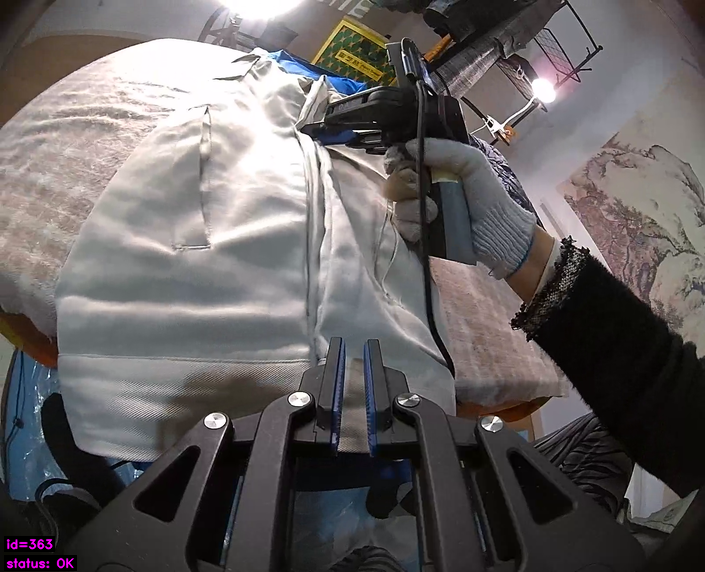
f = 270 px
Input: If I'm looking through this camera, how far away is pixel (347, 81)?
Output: 54.4 cm
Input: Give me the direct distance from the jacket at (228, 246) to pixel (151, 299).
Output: 5.2 cm
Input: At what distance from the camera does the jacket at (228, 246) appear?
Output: 13.6 cm
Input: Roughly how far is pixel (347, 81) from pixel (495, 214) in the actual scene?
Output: 57.1 cm
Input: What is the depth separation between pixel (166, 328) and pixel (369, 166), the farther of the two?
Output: 21.2 cm
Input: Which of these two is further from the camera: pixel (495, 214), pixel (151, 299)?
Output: pixel (495, 214)
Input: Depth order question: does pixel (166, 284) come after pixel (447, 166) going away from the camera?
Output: no
